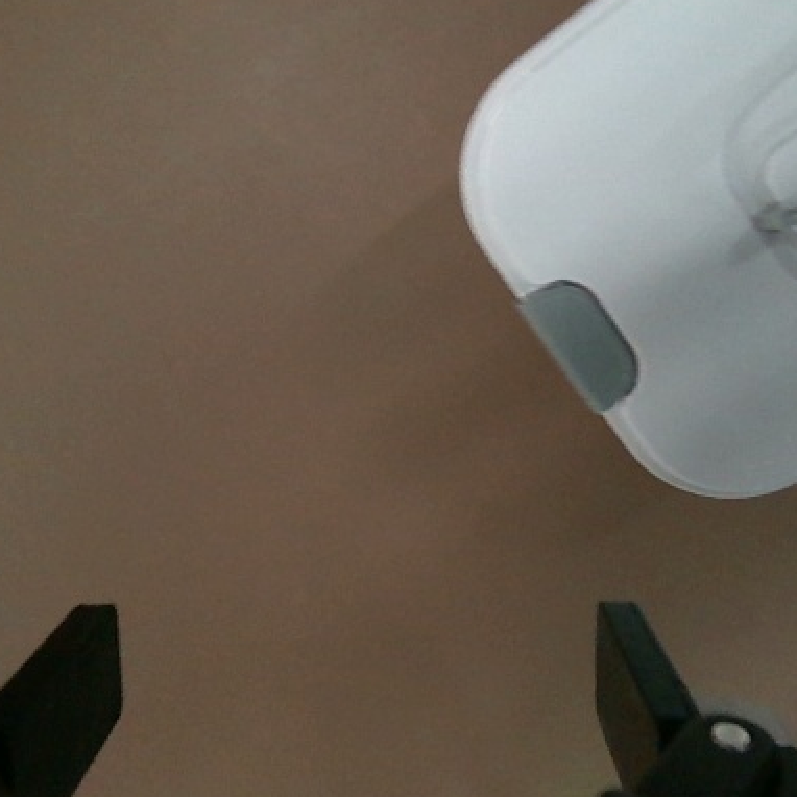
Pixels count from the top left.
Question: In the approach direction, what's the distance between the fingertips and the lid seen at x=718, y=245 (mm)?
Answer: about 201 millimeters

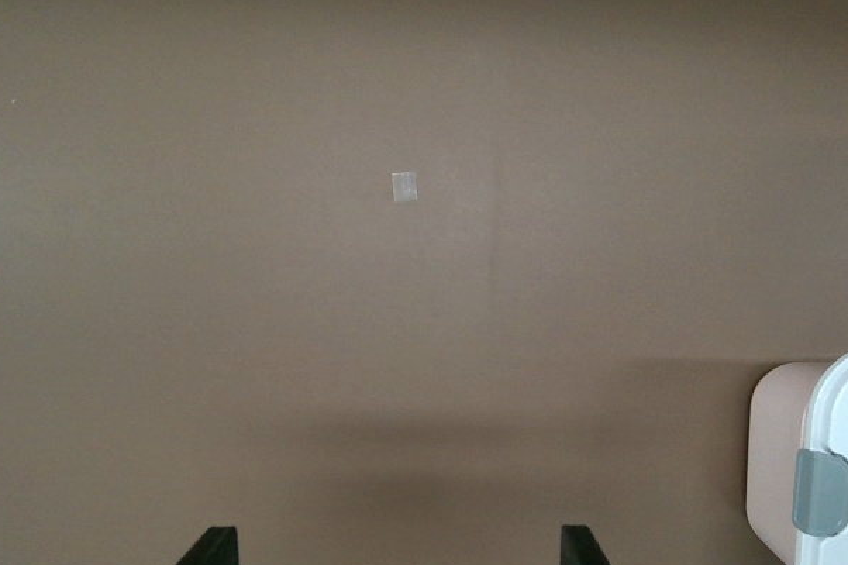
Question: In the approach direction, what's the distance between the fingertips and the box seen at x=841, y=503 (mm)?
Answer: about 256 millimeters

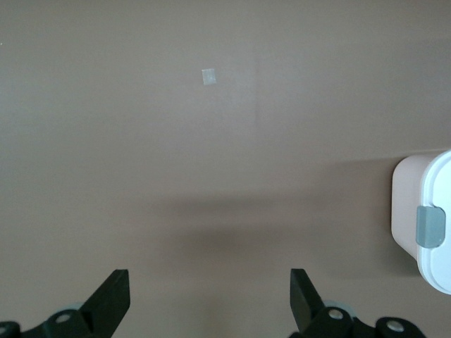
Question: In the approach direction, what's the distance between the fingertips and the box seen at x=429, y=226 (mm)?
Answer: about 256 millimeters

